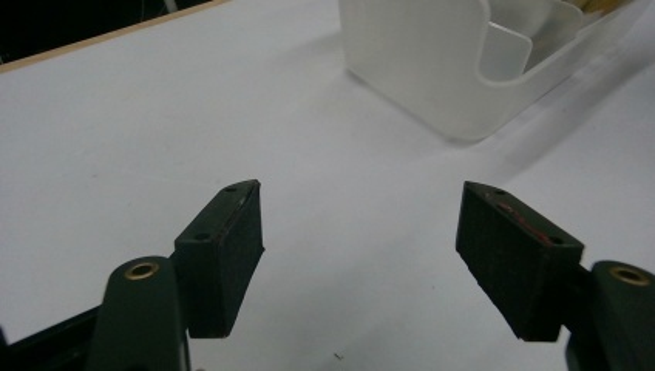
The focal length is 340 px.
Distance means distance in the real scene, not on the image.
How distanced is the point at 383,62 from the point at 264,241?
140mm

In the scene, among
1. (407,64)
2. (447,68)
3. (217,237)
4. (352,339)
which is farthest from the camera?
(407,64)

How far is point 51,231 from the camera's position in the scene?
0.603 ft

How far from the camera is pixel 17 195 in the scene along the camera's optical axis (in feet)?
0.66

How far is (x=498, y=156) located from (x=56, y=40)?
1757 mm

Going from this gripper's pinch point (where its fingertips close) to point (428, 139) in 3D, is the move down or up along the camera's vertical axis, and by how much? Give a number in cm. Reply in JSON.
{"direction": "up", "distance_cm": 3.6}

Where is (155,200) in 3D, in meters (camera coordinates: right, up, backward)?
(-0.100, -0.009, -0.195)

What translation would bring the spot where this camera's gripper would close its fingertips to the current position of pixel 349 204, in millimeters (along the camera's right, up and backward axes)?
(3, -5, -76)

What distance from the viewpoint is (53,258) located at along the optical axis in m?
0.17

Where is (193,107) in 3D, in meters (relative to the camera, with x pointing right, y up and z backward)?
(-0.098, 0.057, -0.247)

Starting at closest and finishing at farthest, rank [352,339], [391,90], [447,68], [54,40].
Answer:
[352,339]
[447,68]
[391,90]
[54,40]

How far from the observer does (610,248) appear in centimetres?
16.5

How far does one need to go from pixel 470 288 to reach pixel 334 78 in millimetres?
182

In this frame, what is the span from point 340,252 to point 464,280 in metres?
0.06

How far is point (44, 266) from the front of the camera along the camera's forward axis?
171 millimetres

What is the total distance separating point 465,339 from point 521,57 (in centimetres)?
14.4

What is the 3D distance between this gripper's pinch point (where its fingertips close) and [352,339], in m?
0.07

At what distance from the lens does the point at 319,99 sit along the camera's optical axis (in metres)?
0.25

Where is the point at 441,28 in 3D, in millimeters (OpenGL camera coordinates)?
(58, 79, -169)

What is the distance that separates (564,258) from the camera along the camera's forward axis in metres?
0.07

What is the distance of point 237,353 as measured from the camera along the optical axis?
0.14m

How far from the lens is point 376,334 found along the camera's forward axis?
0.473 ft

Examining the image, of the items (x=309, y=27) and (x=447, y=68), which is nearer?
(x=447, y=68)

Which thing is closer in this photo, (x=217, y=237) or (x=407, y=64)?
(x=217, y=237)

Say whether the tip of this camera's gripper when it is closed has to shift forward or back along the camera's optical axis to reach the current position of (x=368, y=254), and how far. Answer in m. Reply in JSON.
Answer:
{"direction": "forward", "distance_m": 0.056}

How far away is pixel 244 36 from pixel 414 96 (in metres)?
0.18

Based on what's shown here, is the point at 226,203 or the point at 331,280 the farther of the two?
the point at 331,280
